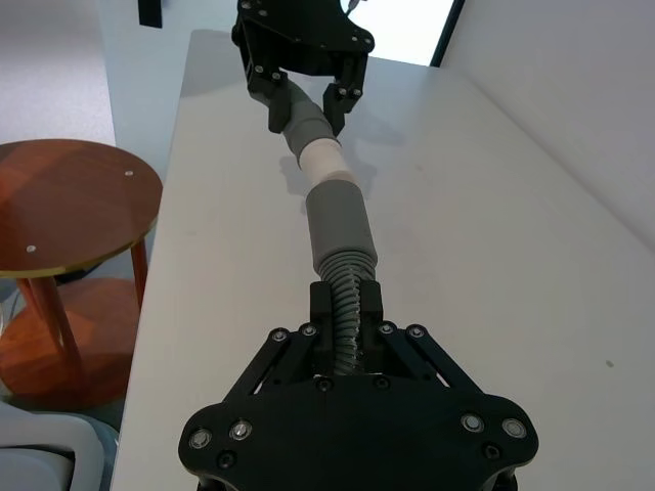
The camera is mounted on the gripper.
> How far off is the round wooden stool located at (61, 220) from whoever took this picture?
1. 1.52 m
2. 0.77 m
3. 0.39 m
2.
> How far off is the surface at (191, 289) from whoever took this picture?
1. 0.59 m
2. 0.28 m
2.
> How far off is the surface at (73, 403) from whoever took this picture?
1. 1.04 m
2. 2.10 m
1.
